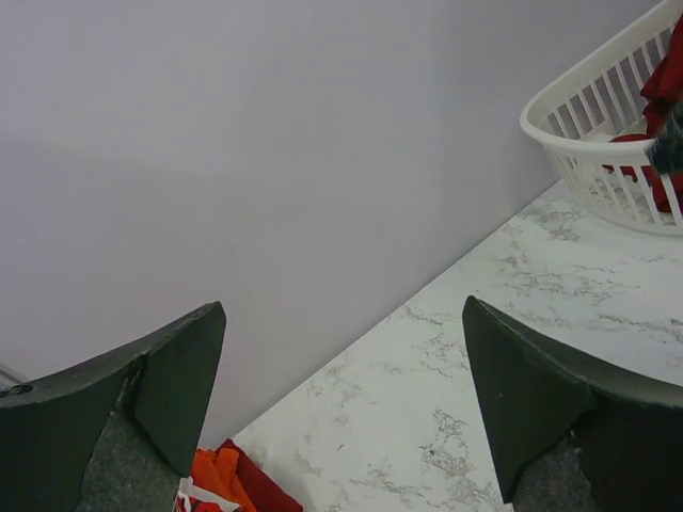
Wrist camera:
Tell me the distance between the camera and the dark red shirt at (666, 74). Answer in centimetres. A rough figure will do. Spell it out.
Fifty-six centimetres.
What depth does the camera see the surface at (295, 41) at (centimetres)? A rough figure will do. Spell it out.
Fifty-three centimetres.
Please compute the straight-line distance between the dark red shirt at (666, 74) and the surface at (502, 463). Answer in centimetres. A rough figure will do. Spell it out.
Sixty-seven centimetres.
in the picture how much farther away the surface at (146, 148) is than the surface at (481, 396)
Answer in centimetres. A rough figure will do. Spell it out.
Forty-one centimetres.
Compare the surface at (196, 46) with the surface at (517, 408): which one is closer to the camera?
The surface at (517, 408).
If I'm looking through this camera, how far away is the surface at (502, 114) (centimetres)? A rough figure will do. Spell it out.
Sixty-four centimetres.
